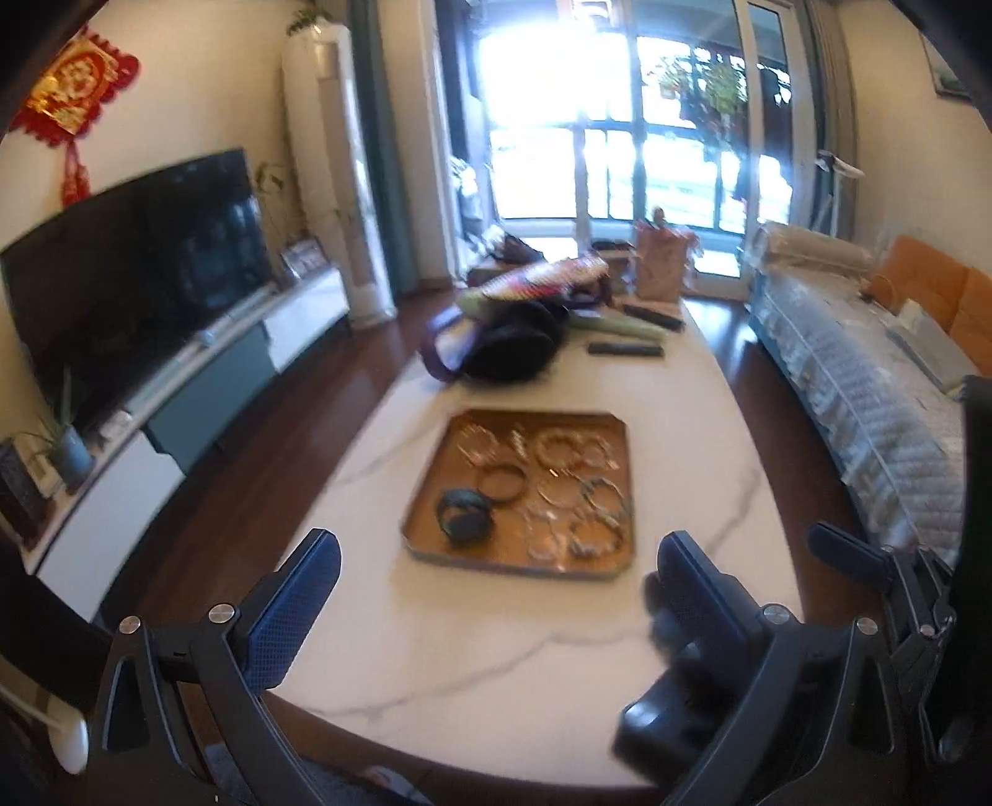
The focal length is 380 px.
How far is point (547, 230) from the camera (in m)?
3.16
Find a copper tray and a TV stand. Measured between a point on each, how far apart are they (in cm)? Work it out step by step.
Copper tray: pixel (504, 552), depth: about 38.4 cm
TV stand: pixel (184, 407), depth: about 87.1 cm
Gap in the image plane: about 97.5 cm
Depth gap = 87.1 - 38.4 = 48.7 cm
Total distance = sqrt(gap in the image plane^2 + depth gap^2) = sqrt(97.5^2 + 48.7^2) = 109.0 cm
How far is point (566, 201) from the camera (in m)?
3.16
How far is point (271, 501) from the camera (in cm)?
101.8
